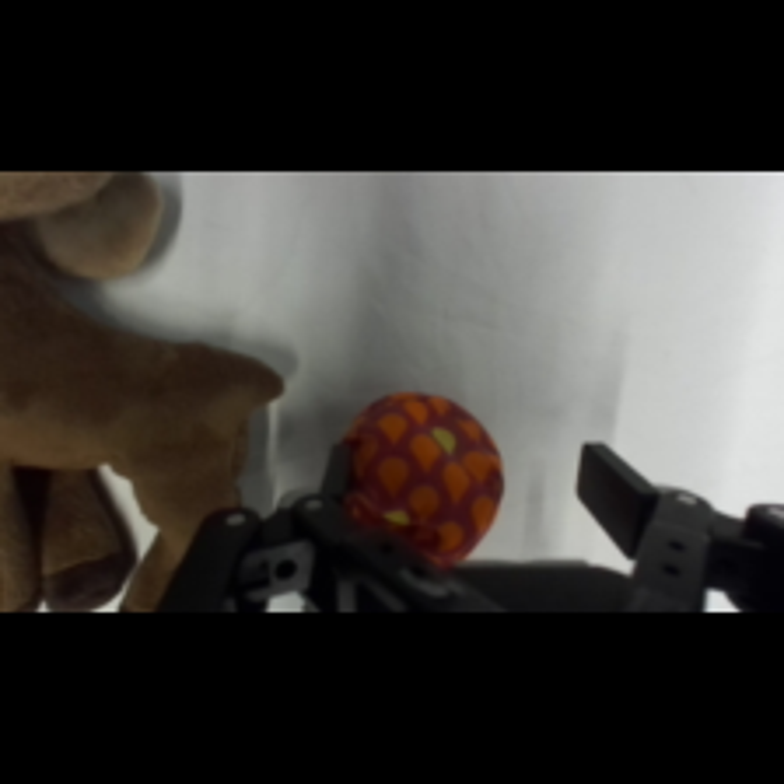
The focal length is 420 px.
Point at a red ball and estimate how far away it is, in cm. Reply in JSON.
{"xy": [425, 470], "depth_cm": 13.8}
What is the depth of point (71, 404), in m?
0.12
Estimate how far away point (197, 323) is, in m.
0.17
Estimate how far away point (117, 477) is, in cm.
17.2
